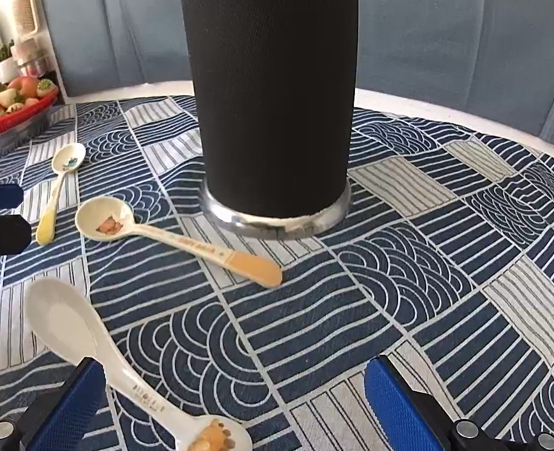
If you stretched a string from the spot at pixel (375,110) straight to the spot at pixel (141,348), how long would it be? 15.3 inches
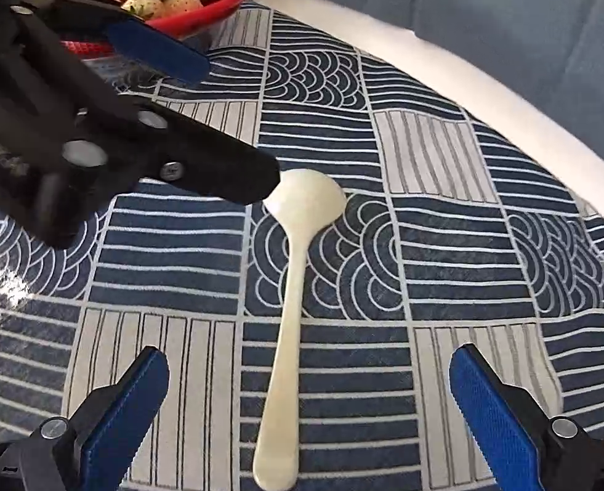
If you stretched a string from the spot at pixel (10,428) straight to the spot at pixel (576,273), how long would it be? 12.1 inches
